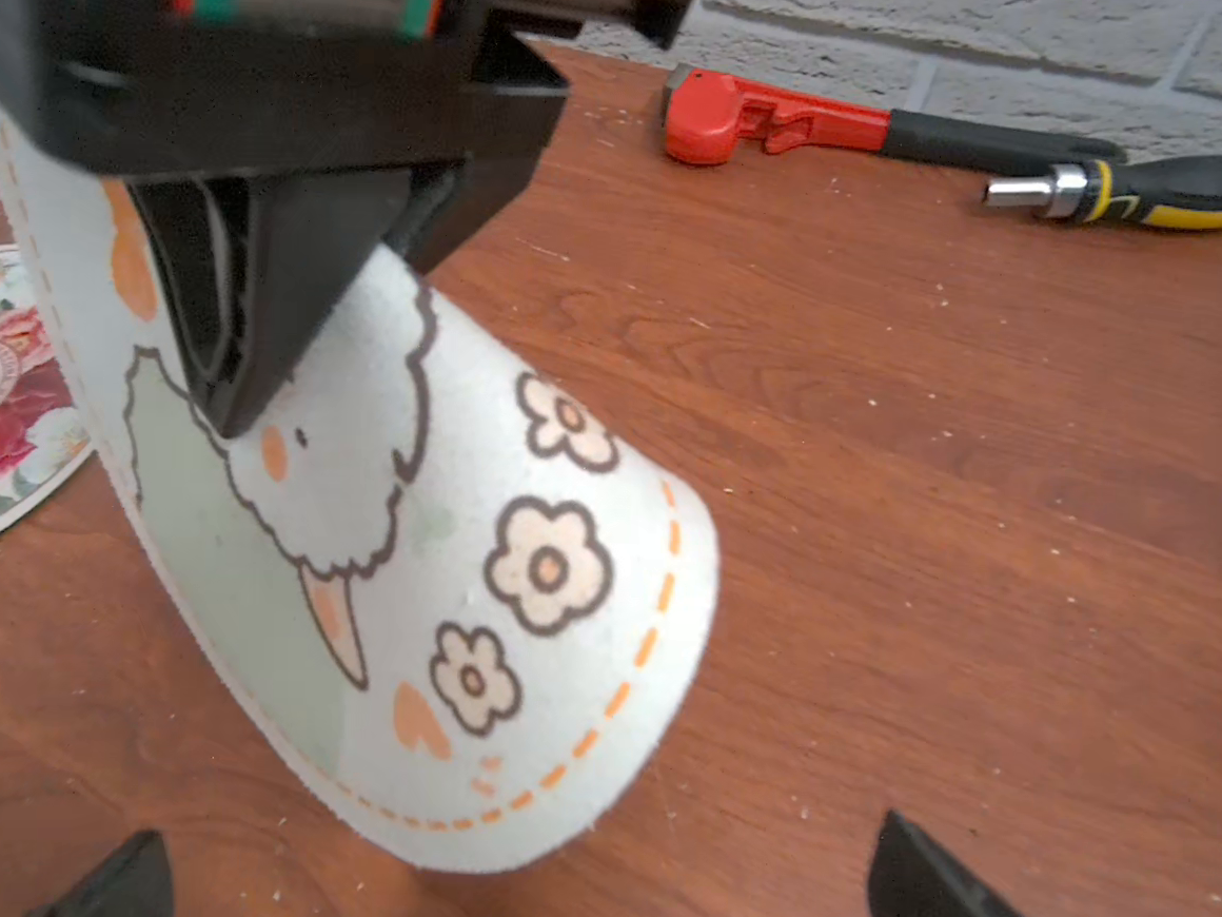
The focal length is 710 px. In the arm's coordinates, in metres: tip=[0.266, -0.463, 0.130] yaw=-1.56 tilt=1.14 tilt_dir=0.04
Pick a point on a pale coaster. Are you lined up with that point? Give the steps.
Pale coaster: at (516, 584)
Where the gripper would land, going straight down: (538, 870)
Error right in the picture ≈ -0.001 m
Error up in the picture ≈ 0.027 m
Picture right, in the arm's axes = (cos(yaw), sin(yaw)) = (cos(-1.56), sin(-1.56)) = (0.011, -1.000)
Picture up, in the arm's axes = (-sin(yaw), cos(yaw)) = (1.000, 0.011)
Move = error right × picture right + error up × picture up = -0.001 × (0.011, -1.000) + 0.027 × (1.000, 0.011) = (0.027, 0.001) m
New position = tip + move = (0.266, -0.463) + (0.027, 0.001) = (0.293, -0.462) m
Length of the move = √(0.027² + 0.001²) = 0.027 m
Lined up (within 0.02 m)? 0.027 ≥ 0.02, so no
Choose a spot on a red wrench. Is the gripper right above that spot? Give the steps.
Red wrench: at (767, 124)
Where the gripper would land, going straight down: (538, 870)
Error right in the picture ≈ 0.120 m
Error up in the picture ≈ 0.330 m
Picture right, in the arm's axes = (cos(yaw), sin(yaw)) = (cos(-1.56), sin(-1.56)) = (0.011, -1.000)
Picture up, in the arm's axes = (-sin(yaw), cos(yaw)) = (1.000, 0.011)
Move = error right × picture right + error up × picture up = 0.120 × (0.011, -1.000) + 0.330 × (1.000, 0.011) = (0.331, -0.116) m
New position = tip + move = (0.266, -0.463) + (0.331, -0.116) = (0.597, -0.579) m
Length of the move = √(0.331² + (-0.116)²) = 0.351 m
Lined up (within 0.02 m)? 0.351 ≥ 0.02, so no
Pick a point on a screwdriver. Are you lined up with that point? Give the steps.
Screwdriver: at (1140, 190)
Where the gripper would land, going straight down: (538, 870)
Error right in the picture ≈ 0.266 m
Error up in the picture ≈ 0.254 m
Picture right, in the arm's axes = (cos(yaw), sin(yaw)) = (cos(-1.56), sin(-1.56)) = (0.011, -1.000)
Picture up, in the arm's axes = (-sin(yaw), cos(yaw)) = (1.000, 0.011)
Move = error right × picture right + error up × picture up = 0.266 × (0.011, -1.000) + 0.254 × (1.000, 0.011) = (0.257, -0.263) m
New position = tip + move = (0.266, -0.463) + (0.257, -0.263) = (0.523, -0.726) m
Length of the move = √(0.257² + (-0.263)²) = 0.368 m
Lined up (within 0.02 m)? 0.368 ≥ 0.02, so no
